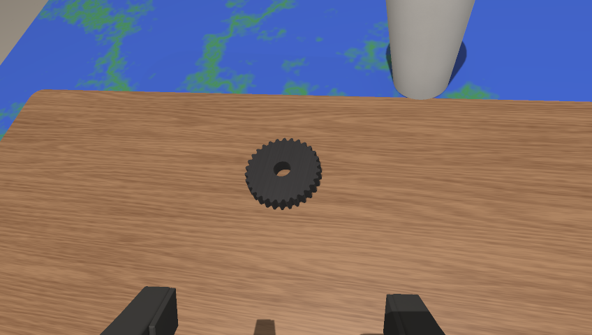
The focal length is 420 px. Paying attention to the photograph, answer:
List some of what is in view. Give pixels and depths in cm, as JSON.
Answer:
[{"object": "gear", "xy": [287, 184], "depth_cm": 31.1}, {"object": "cup", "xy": [425, 43], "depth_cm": 29.3}]

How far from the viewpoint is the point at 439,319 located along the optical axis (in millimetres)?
255

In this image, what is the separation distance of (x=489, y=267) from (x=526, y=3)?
265 millimetres

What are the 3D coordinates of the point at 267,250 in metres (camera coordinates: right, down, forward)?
(-0.020, 0.059, 0.298)

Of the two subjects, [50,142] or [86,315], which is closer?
[86,315]

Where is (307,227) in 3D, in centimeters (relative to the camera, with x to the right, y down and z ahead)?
(0.8, 4.3, 30.2)

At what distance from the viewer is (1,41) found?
222.9 cm

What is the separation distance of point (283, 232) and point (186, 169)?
4.08 inches

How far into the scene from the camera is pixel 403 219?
294mm

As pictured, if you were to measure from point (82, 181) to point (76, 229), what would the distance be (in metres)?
0.05

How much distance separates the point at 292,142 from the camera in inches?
13.06

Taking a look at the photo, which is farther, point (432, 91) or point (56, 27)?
point (56, 27)

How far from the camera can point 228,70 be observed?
40.9cm

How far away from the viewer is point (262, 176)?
319 millimetres

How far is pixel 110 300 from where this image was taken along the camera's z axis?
29.7cm

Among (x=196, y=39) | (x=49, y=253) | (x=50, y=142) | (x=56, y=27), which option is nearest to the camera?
(x=49, y=253)

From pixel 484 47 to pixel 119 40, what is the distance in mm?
374

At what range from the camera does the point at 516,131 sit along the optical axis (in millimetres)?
317
